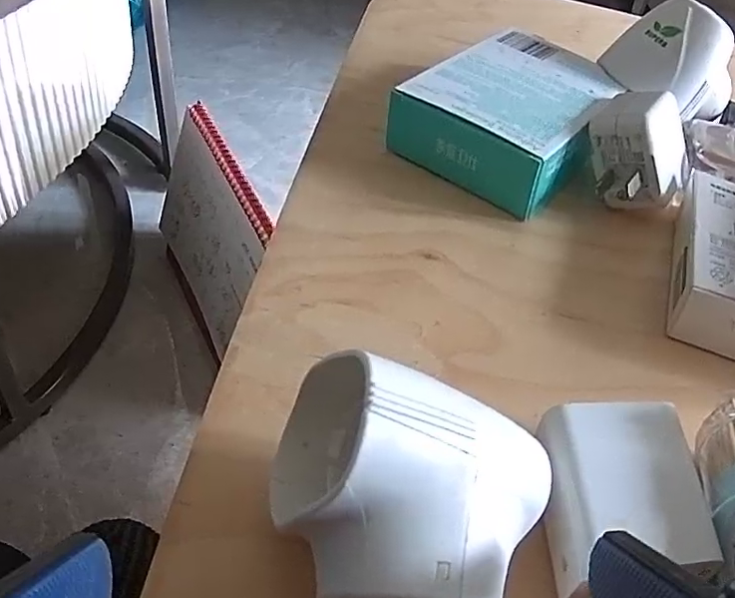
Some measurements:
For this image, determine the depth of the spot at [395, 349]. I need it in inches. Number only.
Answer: 8.8
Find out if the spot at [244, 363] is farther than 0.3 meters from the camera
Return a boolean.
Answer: false
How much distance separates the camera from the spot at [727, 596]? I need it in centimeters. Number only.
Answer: 9.1
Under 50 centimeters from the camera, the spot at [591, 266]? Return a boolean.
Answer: true
